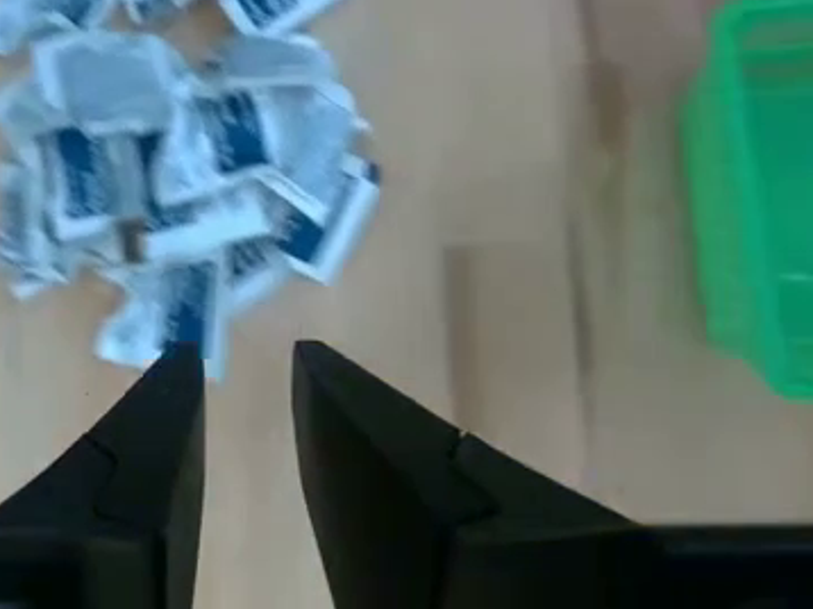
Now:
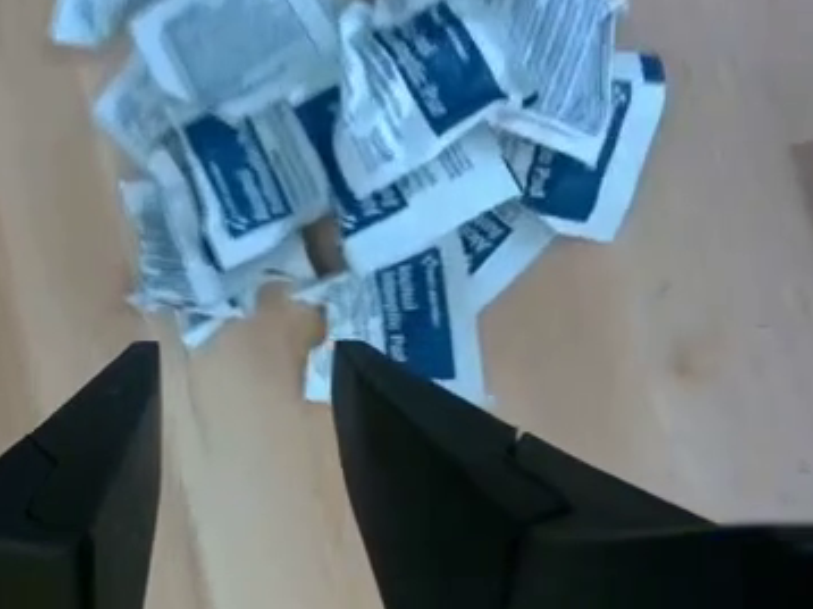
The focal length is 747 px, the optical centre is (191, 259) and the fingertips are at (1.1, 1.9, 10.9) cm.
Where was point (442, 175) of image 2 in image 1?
[224, 208]
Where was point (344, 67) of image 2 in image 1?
[171, 115]
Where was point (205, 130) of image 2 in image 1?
[68, 137]
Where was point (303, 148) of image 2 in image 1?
[134, 167]
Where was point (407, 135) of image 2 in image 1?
[204, 173]
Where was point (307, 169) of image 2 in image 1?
[134, 182]
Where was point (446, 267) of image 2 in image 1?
[217, 277]
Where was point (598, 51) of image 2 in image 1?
[337, 151]
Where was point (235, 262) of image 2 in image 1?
[67, 238]
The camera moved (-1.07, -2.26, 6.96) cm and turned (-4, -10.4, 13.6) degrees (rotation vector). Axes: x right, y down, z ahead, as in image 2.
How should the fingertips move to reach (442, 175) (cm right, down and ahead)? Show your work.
Match in image 1: (224, 208)
Lens distortion: small
Without the rotation = (224, 208) rotated by (4, 10.4, -13.6) degrees = (342, 131)
Shift in x = 342 - 442 = -100 px
Pixels from centre = 342 - 191 = 151 px
Depth = (focal length * move right - pixels from centre * move ahead) / shift = (747 * (-1.07) - 151 * 6.96) / (-100) = (-799.29 - 1050.96) / (-100) = -1850.25 / (-100) = 18.5 cm
Right of the camera = (x - centre x) * depth / focal length = (442 - 191) * 18.5 / 747 = 6.2 cm
Down from the camera = (y - centre y) * depth / focal length = (175 - 259) * 18.5 / 747 = -2.1 cm
From the fingertips = (right, down, depth) - fingertips = (6.2, -2.1, 18.5) - (1.1, 1.9, 10.9) = (5.1, -4.0, 7.6) cm
Would closing now pinch that exact spot? no
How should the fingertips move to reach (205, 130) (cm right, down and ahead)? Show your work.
Match in image 1: (68, 137)
Lens distortion: small
Without the rotation = (68, 137) rotated by (4, 10.4, -13.6) degrees = (172, 102)
Shift in x = 172 - 205 = -33 px
Pixels from centre = 172 - 191 = -19 px
Depth = (focal length * move right - pixels from centre * move ahead) / shift = (747 * (-1.07) - (-19) * 6.96) / (-33) = (-799.29 - (-132.24)) / (-33) = -667.05 / (-33) = 20.2 cm
Right of the camera = (x - centre x) * depth / focal length = (205 - 191) * 20.2 / 747 = 0.4 cm
Down from the camera = (y - centre y) * depth / focal length = (130 - 259) * 20.2 / 747 = -3.5 cm
From the fingertips = (right, down, depth) - fingertips = (0.4, -3.5, 20.2) - (1.1, 1.9, 10.9) = (-0.7, -5.4, 9.3) cm
Would closing now pinch that exact spot? no
